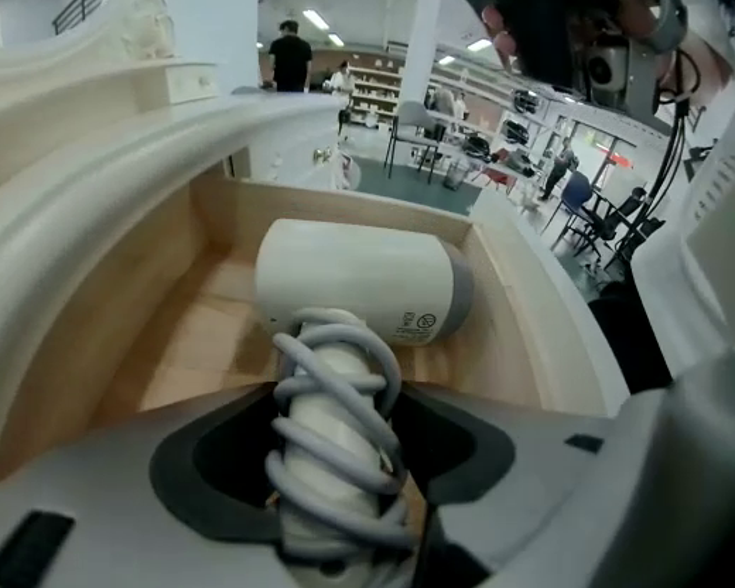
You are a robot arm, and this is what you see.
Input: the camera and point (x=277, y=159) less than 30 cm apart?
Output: Yes.
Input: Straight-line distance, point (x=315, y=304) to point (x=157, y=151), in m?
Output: 0.101 m.
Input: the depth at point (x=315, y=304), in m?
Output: 0.084 m.
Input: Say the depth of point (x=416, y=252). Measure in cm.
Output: 9.6 cm.
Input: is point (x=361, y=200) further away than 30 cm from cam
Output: No.
